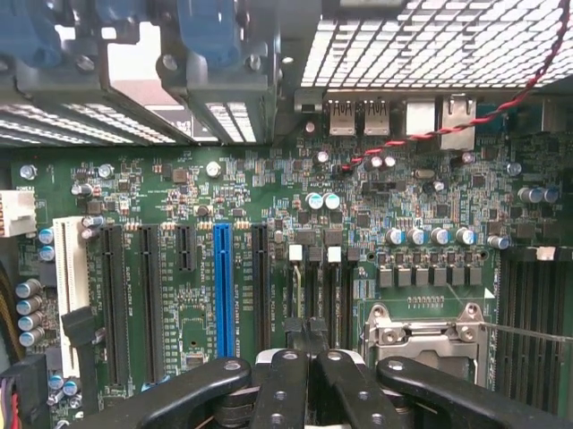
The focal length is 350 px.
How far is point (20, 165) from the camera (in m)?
0.191
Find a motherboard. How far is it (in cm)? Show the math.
Pixel: (200, 246)
Opposite edges: (21, 281), (502, 252)
Size in pixels = √((502 - 21)² + (281 - 252)²) = 482 px
Real size ≈ 27.7 cm
Distance from the camera = focal length × real size / size in pixels = 350 × 27.7 / 482 = 20.1 cm
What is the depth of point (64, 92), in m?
0.087
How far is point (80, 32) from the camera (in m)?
0.083
